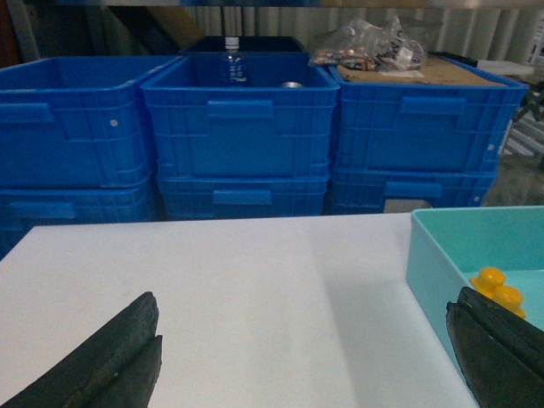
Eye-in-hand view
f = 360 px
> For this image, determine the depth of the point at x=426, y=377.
14 inches
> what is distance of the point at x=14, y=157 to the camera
22 inches
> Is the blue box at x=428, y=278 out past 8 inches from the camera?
Yes
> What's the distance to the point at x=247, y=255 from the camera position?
21 inches
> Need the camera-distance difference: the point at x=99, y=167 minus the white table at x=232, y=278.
4 inches
